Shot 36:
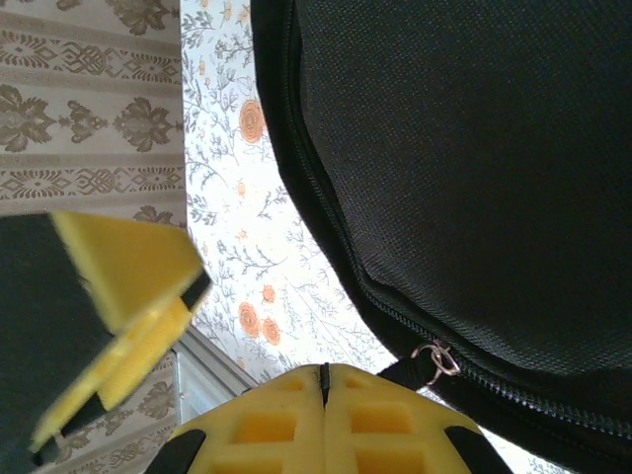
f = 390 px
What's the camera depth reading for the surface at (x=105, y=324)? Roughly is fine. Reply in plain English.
Somewhere near 92 mm.
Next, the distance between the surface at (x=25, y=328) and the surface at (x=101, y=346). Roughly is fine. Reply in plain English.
Roughly 16 mm.
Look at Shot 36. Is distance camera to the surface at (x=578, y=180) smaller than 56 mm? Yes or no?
no
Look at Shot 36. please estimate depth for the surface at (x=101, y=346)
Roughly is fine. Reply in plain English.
91 mm or so.
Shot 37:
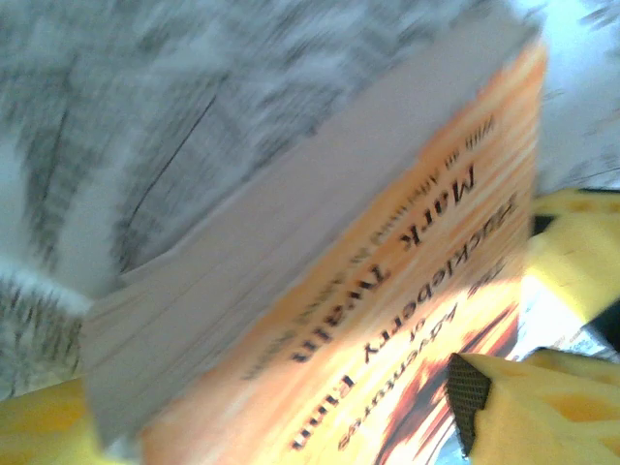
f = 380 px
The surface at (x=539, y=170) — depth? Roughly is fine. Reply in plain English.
Somewhere near 143 mm.
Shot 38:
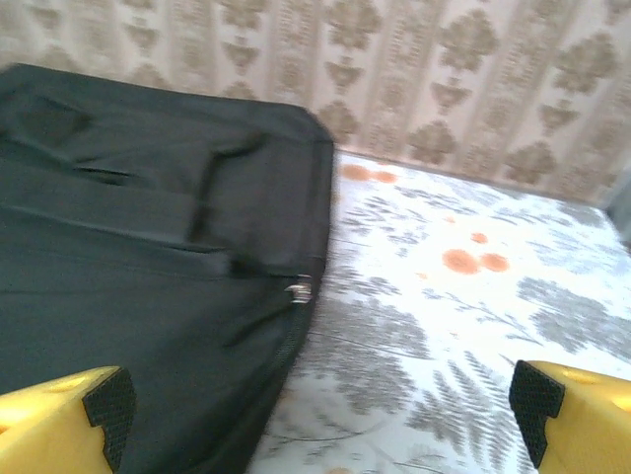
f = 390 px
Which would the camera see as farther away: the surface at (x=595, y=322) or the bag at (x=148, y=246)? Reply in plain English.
The surface at (x=595, y=322) is deeper.
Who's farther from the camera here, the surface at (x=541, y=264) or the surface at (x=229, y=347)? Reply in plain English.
That would be the surface at (x=541, y=264).
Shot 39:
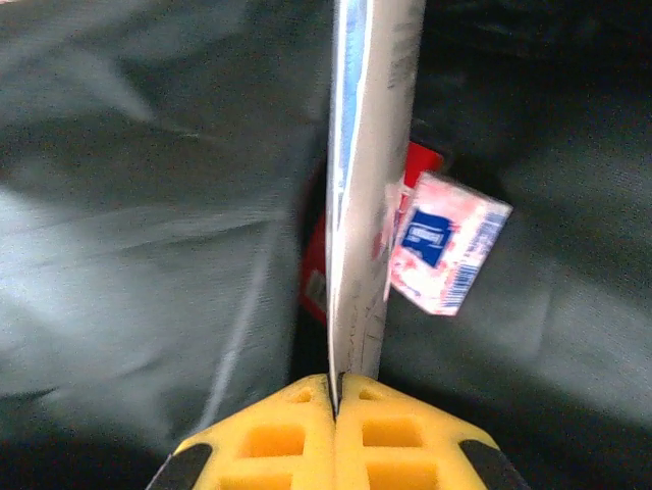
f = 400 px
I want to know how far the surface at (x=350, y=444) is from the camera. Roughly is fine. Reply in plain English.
Around 62 mm.
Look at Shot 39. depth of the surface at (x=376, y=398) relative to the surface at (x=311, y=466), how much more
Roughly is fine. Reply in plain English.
It's 22 mm deeper.
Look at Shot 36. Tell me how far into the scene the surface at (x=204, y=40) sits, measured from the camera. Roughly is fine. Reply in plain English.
Depth: 391 mm.
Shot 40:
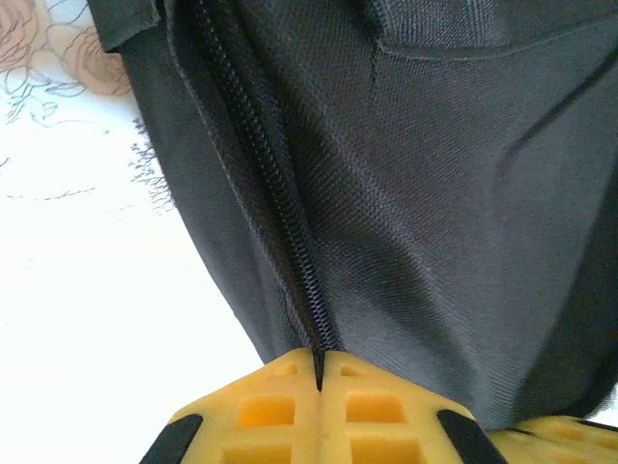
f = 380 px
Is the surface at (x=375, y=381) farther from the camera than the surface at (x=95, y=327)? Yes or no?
no
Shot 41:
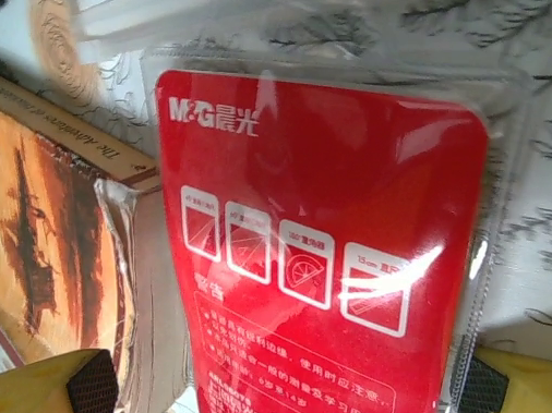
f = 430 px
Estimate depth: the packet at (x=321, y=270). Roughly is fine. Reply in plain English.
Roughly 88 mm from the viewpoint.
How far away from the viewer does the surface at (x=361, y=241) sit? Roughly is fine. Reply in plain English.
It's about 80 mm away.
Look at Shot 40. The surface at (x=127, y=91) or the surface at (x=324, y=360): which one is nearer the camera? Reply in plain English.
The surface at (x=324, y=360) is the nearer one.
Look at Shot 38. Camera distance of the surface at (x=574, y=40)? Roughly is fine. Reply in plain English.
Maybe 440 mm.
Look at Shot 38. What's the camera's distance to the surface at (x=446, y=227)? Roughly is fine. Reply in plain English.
Approximately 443 mm.
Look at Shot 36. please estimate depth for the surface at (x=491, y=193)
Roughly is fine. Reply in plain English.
Somewhere near 126 mm.
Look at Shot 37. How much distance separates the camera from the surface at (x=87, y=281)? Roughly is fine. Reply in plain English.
Around 73 mm.
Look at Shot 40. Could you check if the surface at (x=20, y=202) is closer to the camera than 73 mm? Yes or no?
no
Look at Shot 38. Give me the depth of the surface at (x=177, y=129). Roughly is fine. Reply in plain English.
About 347 mm.
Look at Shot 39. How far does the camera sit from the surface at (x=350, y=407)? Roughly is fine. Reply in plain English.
Depth: 74 mm.
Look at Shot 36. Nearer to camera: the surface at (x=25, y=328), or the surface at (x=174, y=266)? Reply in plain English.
the surface at (x=25, y=328)
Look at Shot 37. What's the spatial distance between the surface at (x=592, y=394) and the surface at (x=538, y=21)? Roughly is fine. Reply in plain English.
Close to 91 mm.
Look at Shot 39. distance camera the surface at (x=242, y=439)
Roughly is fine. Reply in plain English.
Close to 65 mm.
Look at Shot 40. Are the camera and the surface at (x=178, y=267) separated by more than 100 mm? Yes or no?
yes
